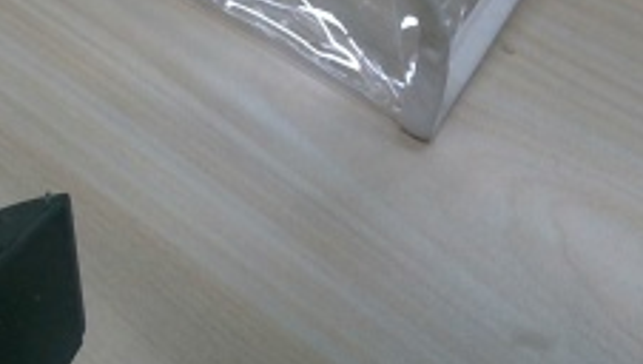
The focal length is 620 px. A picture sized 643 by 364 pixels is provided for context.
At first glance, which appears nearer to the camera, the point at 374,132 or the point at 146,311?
the point at 146,311

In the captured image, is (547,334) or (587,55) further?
(587,55)

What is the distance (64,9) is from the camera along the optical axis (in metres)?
0.19

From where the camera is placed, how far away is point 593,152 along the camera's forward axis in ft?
0.58

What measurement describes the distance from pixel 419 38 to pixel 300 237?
76 mm

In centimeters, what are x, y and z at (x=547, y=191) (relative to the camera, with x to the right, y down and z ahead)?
(6.2, 0.3, 16.9)

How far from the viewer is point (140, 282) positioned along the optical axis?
0.15 meters

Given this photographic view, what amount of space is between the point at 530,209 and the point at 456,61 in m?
0.05

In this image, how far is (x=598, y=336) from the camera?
0.15m

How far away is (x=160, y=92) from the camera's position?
179 millimetres

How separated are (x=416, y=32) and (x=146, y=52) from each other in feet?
0.27

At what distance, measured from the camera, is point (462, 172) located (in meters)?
0.17

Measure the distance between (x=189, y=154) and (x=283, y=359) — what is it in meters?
0.06

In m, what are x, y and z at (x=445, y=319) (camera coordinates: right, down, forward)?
(0.030, 0.034, 0.152)

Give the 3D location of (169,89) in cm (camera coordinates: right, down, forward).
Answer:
(-4.4, -2.7, 18.0)

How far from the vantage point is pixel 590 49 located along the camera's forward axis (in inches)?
7.61

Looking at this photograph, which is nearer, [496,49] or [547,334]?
[547,334]

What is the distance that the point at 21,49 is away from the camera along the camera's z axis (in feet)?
0.60

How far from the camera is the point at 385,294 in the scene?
0.15 metres

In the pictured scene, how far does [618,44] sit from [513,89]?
42 mm

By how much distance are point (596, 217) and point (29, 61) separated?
0.17 metres
